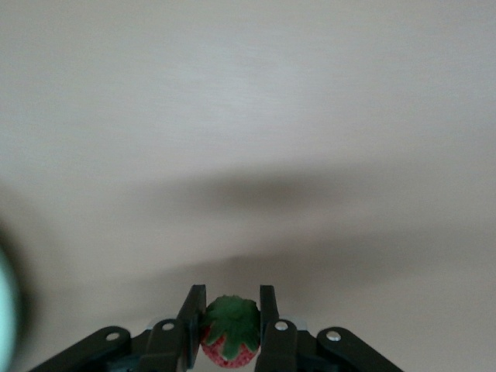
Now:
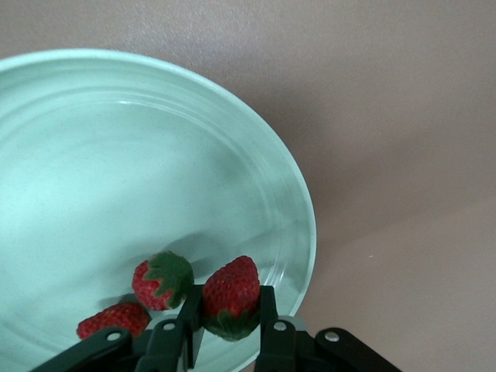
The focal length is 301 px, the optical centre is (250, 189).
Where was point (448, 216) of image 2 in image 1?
hidden
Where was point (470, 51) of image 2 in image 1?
[168, 218]
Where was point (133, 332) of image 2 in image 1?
on the gripper
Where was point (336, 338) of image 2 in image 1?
on the gripper
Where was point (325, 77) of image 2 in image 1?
[54, 211]
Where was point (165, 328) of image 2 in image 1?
on the gripper
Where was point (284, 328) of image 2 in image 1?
on the gripper
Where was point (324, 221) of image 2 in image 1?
[49, 316]
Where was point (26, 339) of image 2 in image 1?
out of view
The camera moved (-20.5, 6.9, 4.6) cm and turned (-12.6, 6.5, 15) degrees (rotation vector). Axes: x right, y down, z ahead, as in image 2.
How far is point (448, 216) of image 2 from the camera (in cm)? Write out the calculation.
Same point in image 1: hidden, so can't triangulate
Depth ≈ 20.3 cm
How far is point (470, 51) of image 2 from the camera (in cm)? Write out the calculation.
Same point in image 1: (168, 218)
Lens distortion: small
With the camera's turn undone = (168, 218) rotated by (12.6, -6.5, -15) degrees = (133, 178)
Parallax in x = 133 - 470 = -337 px
Pixels from centre = 133 - 250 = -117 px
Depth = (focal length * move right - pixels from centre * move ahead) / parallax = (301 * (-20.5) - (-117) * 4.6) / (-337) = (-6170.5 - (-538.2)) / (-337) = -5632.3 / (-337) = 16.7 cm
